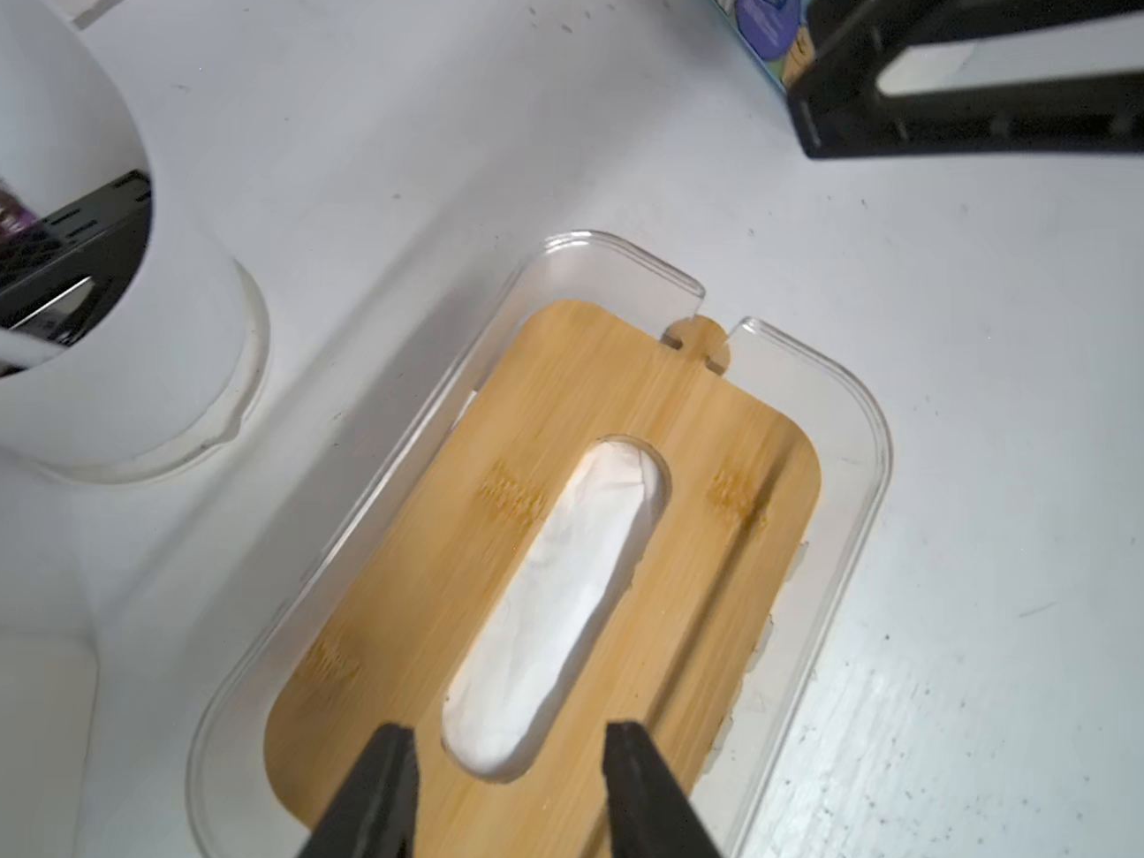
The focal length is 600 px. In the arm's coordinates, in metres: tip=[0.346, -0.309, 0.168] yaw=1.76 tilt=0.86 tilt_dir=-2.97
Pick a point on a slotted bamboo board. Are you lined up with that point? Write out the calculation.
Slotted bamboo board: pixel (510, 850)
Going straight down, the gripper lands at: (508, 715)
Gap right in the image ≈ 0.001 m
Gap up in the image ≈ -0.029 m
Image right, in the arm's axes = (cos(yaw), sin(yaw)) = (cos(1.76), sin(1.76)) = (-0.188, 0.982)
Image up, in the arm's axes = (-sin(yaw), cos(yaw)) = (-0.982, -0.188)
Move = gap right · image right + gap up · image up = 0.001 · (-0.188, 0.982) + (-0.029) · (-0.982, -0.188) = (0.028, 0.006) m
Goal = tip + move = (0.346, -0.309) + (0.028, 0.006) = (0.374, -0.303) m
Length of the move = √(0.028² + 0.006²) = 0.029 m
Lined up (within 0.02 m)? 0.029 ≥ 0.02, so no
